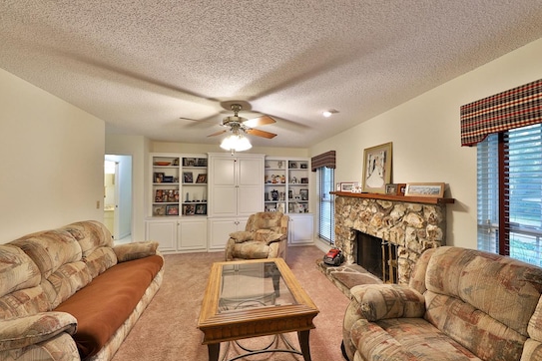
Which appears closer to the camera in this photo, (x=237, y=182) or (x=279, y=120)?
(x=279, y=120)

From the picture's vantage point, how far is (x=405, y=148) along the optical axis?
277 cm

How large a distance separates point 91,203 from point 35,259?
1663mm

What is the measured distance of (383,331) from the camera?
157cm

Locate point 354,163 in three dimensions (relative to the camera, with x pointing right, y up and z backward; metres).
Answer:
(1.36, 0.28, -3.90)

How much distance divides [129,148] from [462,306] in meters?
5.47

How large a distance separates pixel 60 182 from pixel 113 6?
240 centimetres

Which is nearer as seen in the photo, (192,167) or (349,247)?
(349,247)

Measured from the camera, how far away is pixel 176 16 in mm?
1455

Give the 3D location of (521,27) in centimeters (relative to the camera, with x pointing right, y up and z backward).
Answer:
(154, 94, -142)

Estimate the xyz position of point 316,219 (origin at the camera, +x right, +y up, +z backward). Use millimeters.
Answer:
(1115, -938, -5844)

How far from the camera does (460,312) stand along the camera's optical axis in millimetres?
1556

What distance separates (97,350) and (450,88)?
11.4 ft

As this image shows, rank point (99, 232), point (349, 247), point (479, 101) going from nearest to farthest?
point (479, 101) → point (99, 232) → point (349, 247)

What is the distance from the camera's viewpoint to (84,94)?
2748mm

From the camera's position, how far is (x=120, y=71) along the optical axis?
2175 mm

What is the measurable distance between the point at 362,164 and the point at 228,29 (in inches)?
108

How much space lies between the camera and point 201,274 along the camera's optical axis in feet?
13.2

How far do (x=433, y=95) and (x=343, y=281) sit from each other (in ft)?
7.91

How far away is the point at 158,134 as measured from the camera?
4774 mm

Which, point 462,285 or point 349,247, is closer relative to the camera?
point 462,285

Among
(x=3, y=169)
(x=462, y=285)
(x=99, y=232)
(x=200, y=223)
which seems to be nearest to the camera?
(x=462, y=285)

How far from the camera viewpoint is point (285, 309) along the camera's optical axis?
182 centimetres
